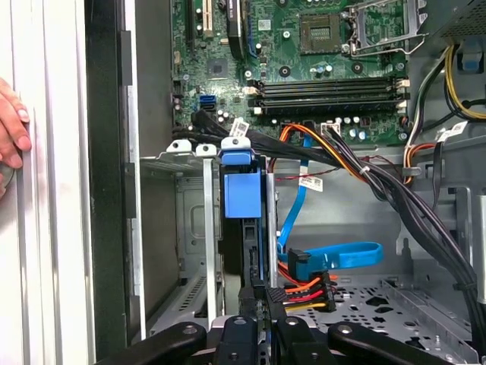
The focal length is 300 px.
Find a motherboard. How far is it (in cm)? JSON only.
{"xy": [272, 64], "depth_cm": 31.8}
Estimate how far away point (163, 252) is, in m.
0.278
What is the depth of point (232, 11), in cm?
25.2
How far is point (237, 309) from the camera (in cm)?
18.3
